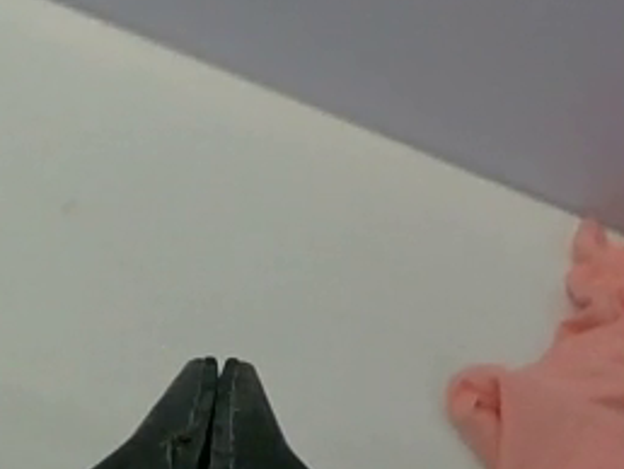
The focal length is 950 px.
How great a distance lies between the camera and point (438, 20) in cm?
56.8

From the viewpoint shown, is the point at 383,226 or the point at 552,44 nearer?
the point at 552,44

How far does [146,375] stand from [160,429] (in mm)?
416

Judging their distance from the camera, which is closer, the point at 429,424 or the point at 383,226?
the point at 429,424

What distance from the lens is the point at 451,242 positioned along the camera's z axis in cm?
63.0

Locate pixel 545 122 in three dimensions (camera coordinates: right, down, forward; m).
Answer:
(0.147, -0.071, 0.614)

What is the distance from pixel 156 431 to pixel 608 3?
482 millimetres

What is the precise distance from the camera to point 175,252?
1.843 feet

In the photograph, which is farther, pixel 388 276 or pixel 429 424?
pixel 388 276

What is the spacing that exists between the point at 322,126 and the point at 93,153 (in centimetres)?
15.8

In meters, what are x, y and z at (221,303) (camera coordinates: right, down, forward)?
(-0.054, 0.040, 0.554)

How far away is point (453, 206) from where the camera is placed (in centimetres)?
64.6

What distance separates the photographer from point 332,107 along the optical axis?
64.8 centimetres

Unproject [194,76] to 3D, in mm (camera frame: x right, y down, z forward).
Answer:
(-79, -105, 633)

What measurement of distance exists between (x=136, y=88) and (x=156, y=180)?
2.77 inches

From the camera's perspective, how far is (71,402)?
1.629 feet

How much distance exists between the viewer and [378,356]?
0.570 meters

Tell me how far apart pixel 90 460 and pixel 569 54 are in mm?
355

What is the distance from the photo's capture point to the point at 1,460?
469 millimetres

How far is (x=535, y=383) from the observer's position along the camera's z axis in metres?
0.562

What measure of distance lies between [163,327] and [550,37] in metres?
0.277
